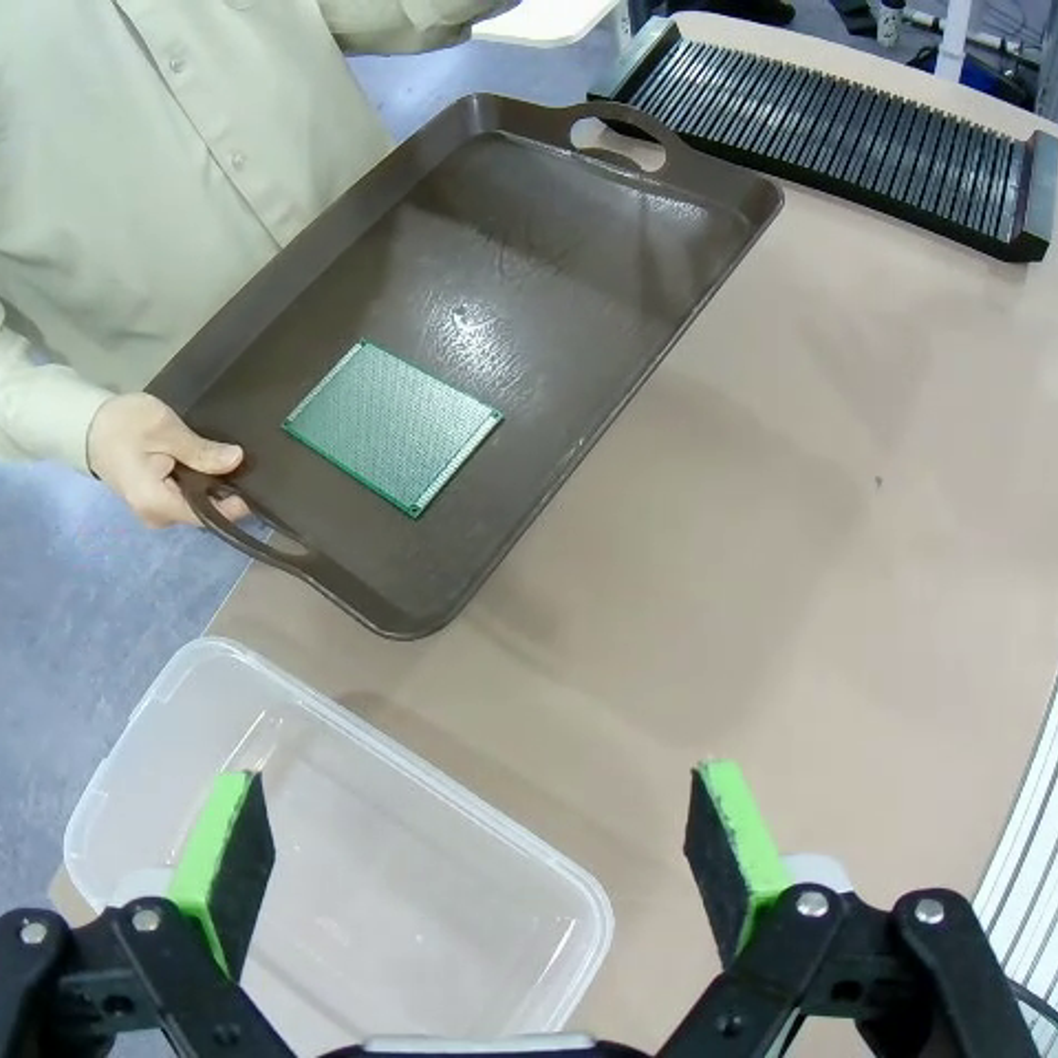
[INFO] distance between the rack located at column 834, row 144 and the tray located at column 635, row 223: 34.0 cm
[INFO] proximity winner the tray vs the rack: The tray
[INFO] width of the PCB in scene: 7.8 cm
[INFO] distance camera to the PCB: 47.1 cm
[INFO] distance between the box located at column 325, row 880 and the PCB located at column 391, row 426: 31.4 cm
